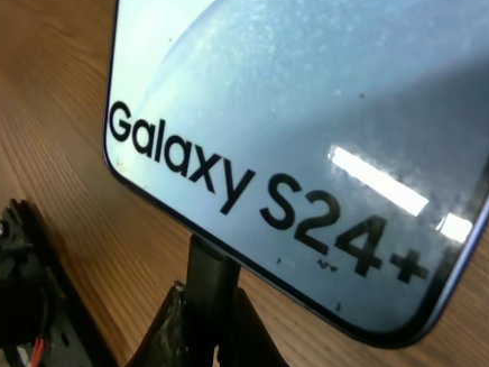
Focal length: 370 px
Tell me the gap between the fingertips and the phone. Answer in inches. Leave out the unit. 2.4
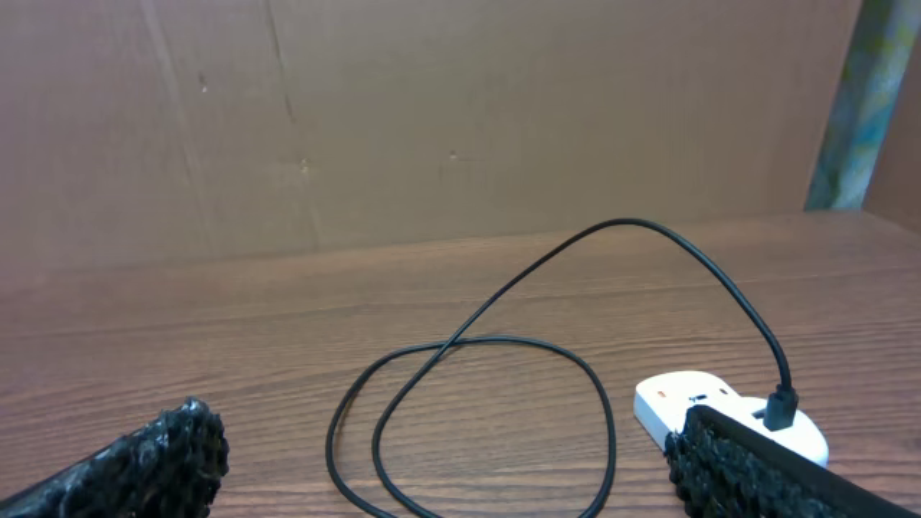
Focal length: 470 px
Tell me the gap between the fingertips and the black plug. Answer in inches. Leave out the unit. 8.7
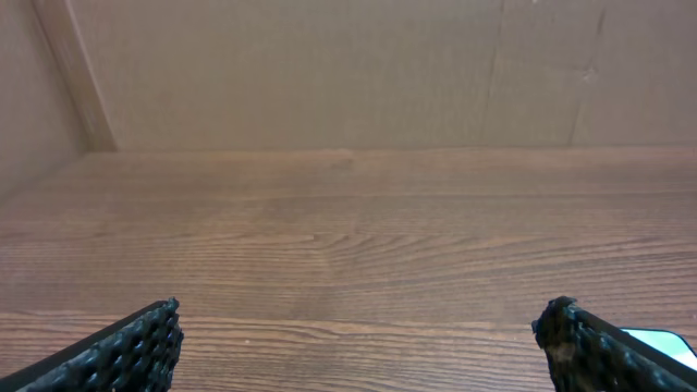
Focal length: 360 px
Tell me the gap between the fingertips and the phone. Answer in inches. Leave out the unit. 11.7
